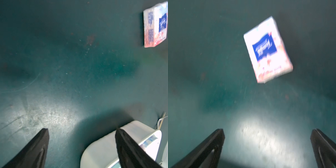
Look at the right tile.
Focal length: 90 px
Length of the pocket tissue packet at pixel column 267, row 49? Around 7.8 centimetres.
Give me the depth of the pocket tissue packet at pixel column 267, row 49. Around 13.5 centimetres.
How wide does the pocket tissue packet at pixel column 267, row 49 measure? Around 5.2 centimetres.
